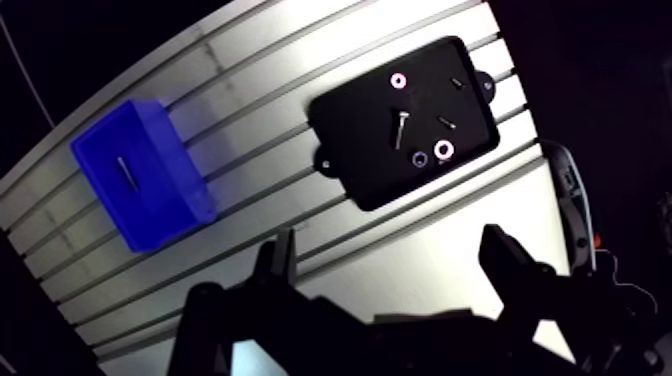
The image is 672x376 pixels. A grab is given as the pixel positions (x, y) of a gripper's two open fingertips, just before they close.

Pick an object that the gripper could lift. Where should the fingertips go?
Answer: [[148, 151], [178, 125]]

